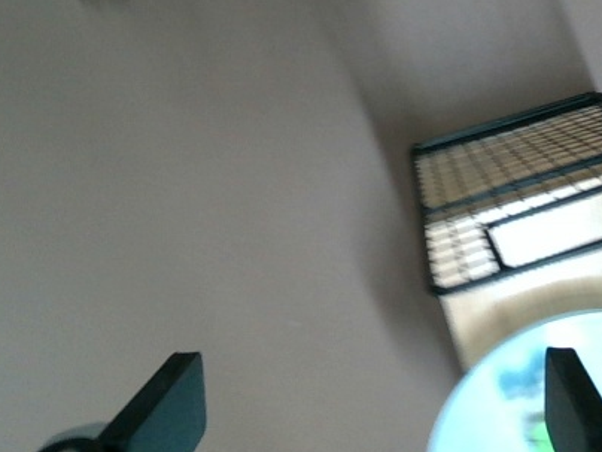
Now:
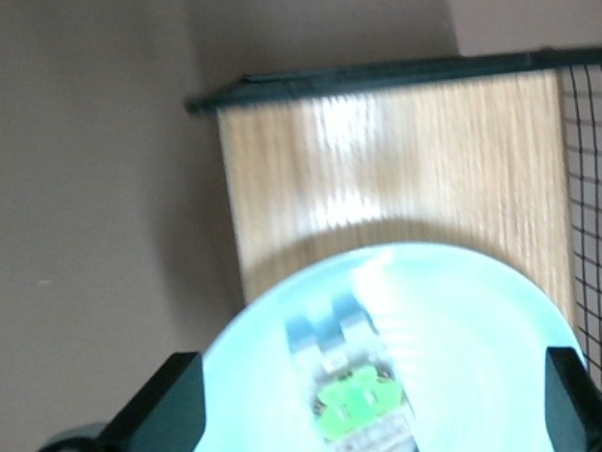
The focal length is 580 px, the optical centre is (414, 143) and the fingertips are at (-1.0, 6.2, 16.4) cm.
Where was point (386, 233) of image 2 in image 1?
[563, 298]
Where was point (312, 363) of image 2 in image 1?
[521, 406]
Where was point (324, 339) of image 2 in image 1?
[528, 386]
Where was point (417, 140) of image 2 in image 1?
[579, 224]
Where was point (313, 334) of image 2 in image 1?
[520, 384]
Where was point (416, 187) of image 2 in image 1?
[582, 259]
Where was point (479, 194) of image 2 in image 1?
out of view
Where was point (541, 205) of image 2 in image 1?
out of view
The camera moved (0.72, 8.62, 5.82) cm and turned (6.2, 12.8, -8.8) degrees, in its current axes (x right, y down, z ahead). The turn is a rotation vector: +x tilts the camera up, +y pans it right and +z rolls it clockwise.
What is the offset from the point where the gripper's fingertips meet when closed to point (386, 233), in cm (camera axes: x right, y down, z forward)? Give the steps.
Match in image 1: (563, 298)
Lens distortion: small
Corrected for the turn = (563, 298) rotated by (-6.2, -12.8, 8.8) degrees = (403, 374)
Shift in y = 374 - 233 = 141 px
Pixels from centre = 374 - 143 = 231 px
Depth = (focal length * move down - pixels from centre * move ahead) / shift = (580 * 8.62 - 231 * 5.82) / 141 = (4999.6 - 1344.42) / 141 = 3655.18 / 141 = 25.9 cm
Right of the camera = (x - centre x) * depth / focal length = (386 - 414) * 25.9 / 580 = -1.3 cm
Down from the camera = (y - centre y) * depth / focal length = (233 - 143) * 25.9 / 580 = 4.0 cm
From the fingertips = (right, down, depth) - fingertips = (-1.3, 4.0, 25.9) - (-1.0, 6.2, 16.4) = (-0.3, -2.2, 9.5) cm
Between the fingers? no
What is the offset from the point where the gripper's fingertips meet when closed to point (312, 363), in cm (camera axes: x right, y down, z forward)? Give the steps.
Match in image 1: (521, 406)
Lens distortion: small
Corrected for the turn = (521, 406) rotated by (-6.2, -12.8, 8.8) degrees = (345, 487)
Shift in y = 487 - 363 = 124 px
Pixels from centre = 487 - 143 = 344 px
Depth = (focal length * move down - pixels from centre * move ahead) / shift = (580 * 8.62 - 344 * 5.82) / 124 = (4999.6 - 2002.08) / 124 = 2997.52 / 124 = 24.2 cm
Right of the camera = (x - centre x) * depth / focal length = (312 - 414) * 24.2 / 580 = -4.3 cm
Down from the camera = (y - centre y) * depth / focal length = (363 - 143) * 24.2 / 580 = 9.2 cm
From the fingertips = (right, down, depth) - fingertips = (-4.3, 9.2, 24.2) - (-1.0, 6.2, 16.4) = (-3.3, 3.0, 7.8) cm
Between the fingers? no
